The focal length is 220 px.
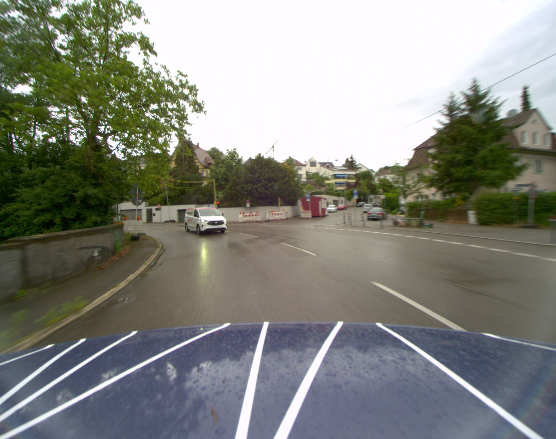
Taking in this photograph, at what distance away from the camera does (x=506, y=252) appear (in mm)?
7515

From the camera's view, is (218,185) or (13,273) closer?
(13,273)

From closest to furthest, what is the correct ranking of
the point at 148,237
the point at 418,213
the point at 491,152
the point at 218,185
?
1. the point at 148,237
2. the point at 491,152
3. the point at 418,213
4. the point at 218,185

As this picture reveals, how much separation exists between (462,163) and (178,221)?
3558 centimetres

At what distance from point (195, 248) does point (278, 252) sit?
172 inches

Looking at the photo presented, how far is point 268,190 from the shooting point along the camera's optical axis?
2953 cm

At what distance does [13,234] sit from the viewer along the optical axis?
1061 cm

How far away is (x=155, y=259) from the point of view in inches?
319

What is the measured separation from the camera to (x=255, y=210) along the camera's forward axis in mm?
30238

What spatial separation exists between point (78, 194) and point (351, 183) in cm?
7290

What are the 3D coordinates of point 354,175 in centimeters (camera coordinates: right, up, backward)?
(2707, 1590, -7978)

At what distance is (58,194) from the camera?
9.83 metres

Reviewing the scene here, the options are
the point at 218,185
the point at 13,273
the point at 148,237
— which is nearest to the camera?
the point at 13,273

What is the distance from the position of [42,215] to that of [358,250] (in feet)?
48.2

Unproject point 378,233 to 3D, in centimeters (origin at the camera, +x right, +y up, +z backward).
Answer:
(572, -78, -1292)

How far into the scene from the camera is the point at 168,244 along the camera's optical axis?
11.9 metres

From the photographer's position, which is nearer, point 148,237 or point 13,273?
point 13,273

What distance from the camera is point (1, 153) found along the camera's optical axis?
408 inches

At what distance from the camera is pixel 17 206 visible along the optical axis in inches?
392

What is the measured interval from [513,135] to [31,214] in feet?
131

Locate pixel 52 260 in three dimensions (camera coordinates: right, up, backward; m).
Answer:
(-4.75, -0.86, -4.38)

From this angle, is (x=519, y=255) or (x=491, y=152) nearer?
(x=519, y=255)

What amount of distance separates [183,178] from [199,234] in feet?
74.5
